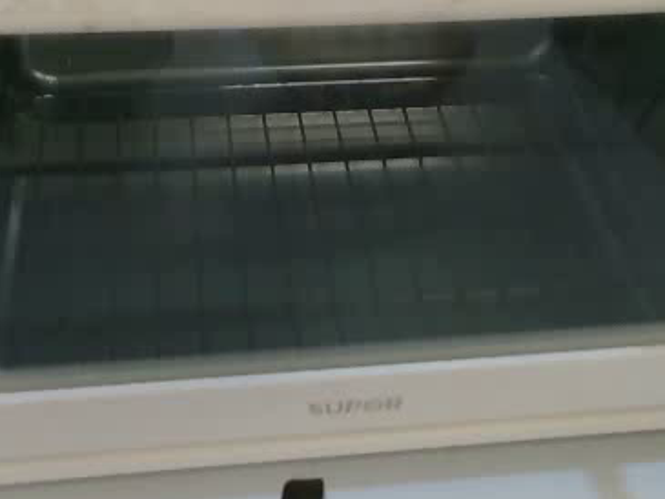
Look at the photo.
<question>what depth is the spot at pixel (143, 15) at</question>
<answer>Roughly 0.329 meters.</answer>
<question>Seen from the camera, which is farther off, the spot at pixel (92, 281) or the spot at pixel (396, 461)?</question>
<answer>That would be the spot at pixel (396, 461).</answer>
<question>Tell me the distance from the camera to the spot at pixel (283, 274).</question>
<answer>The spot at pixel (283, 274) sits about 0.483 meters away.</answer>
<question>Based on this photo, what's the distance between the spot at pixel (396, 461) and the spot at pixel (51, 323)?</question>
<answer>It's about 0.183 meters.</answer>
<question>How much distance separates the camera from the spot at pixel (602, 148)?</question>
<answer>The depth is 0.463 meters.</answer>
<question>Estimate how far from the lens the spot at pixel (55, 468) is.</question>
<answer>It's about 0.507 meters away.</answer>
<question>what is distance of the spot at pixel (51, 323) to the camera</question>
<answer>0.471 meters.</answer>
